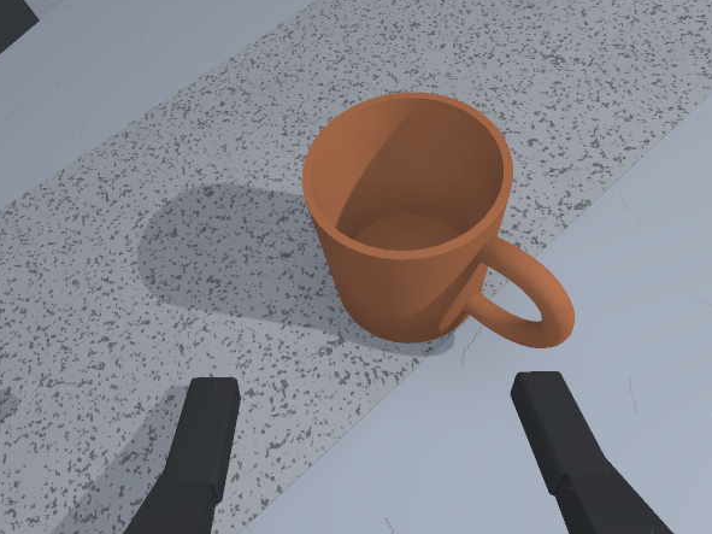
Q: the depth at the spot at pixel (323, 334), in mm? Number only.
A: 219
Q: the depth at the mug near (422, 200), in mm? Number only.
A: 227
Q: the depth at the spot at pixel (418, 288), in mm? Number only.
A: 161
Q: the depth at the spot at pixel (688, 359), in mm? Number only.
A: 198
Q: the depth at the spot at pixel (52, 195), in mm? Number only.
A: 279
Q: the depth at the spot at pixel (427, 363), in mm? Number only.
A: 209
